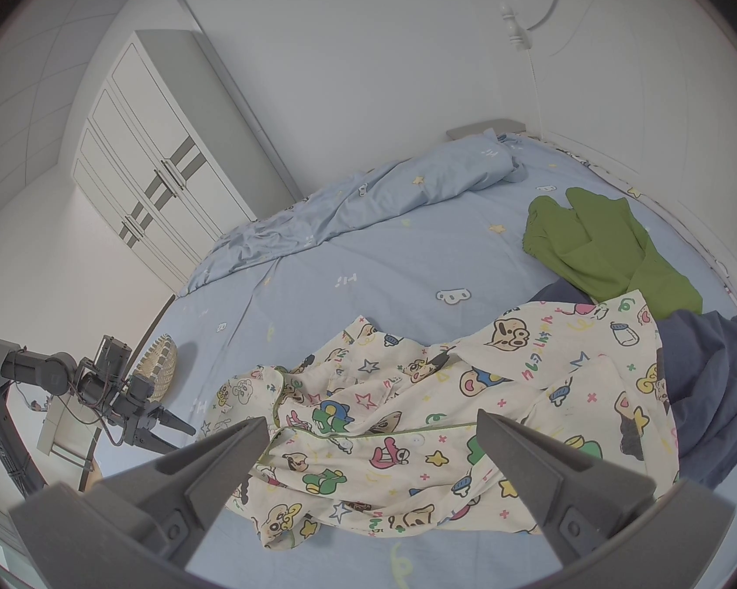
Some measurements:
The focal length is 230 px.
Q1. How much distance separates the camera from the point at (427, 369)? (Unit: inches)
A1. 8.7

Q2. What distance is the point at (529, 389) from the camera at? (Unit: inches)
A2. 6.4

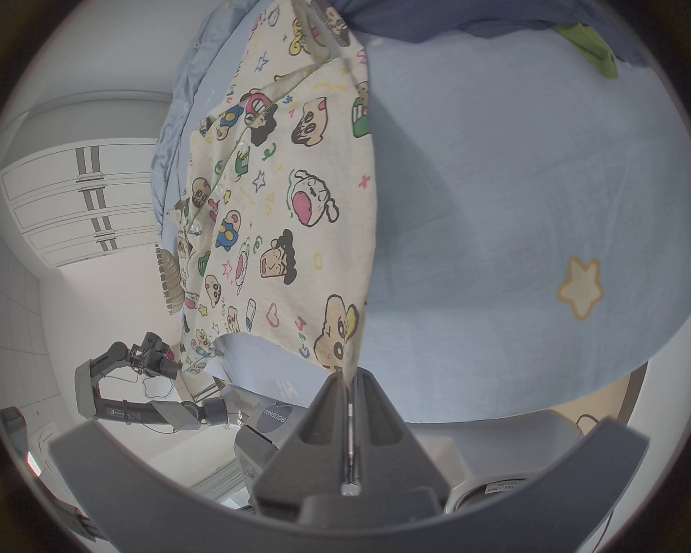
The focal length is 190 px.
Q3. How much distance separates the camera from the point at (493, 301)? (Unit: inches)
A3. 3.7

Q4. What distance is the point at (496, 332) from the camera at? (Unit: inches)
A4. 3.7

